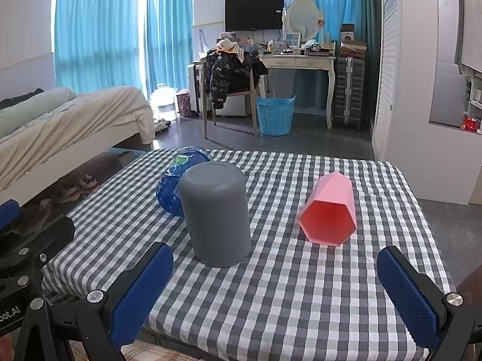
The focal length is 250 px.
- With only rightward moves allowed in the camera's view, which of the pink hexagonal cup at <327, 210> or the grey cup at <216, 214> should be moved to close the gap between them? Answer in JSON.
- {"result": "the grey cup"}
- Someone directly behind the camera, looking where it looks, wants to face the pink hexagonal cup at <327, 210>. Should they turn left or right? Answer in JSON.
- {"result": "right"}
